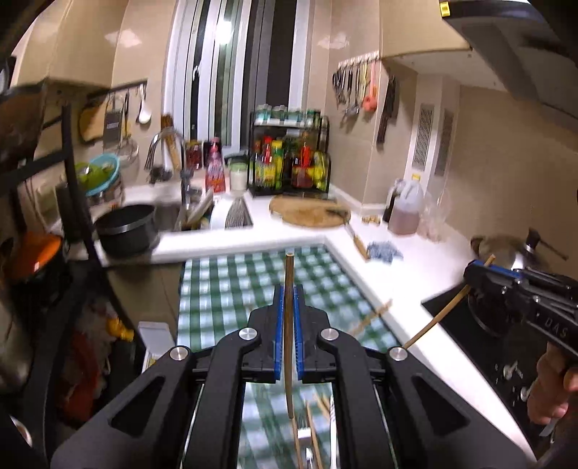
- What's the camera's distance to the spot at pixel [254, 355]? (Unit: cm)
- 7 cm.
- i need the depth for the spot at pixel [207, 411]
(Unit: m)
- 0.04 m.
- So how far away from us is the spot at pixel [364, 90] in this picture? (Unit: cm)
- 74 cm.
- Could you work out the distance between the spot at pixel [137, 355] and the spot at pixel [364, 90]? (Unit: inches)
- 57 in.
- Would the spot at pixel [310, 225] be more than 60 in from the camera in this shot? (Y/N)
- N.
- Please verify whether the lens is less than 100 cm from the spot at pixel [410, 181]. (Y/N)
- Y.
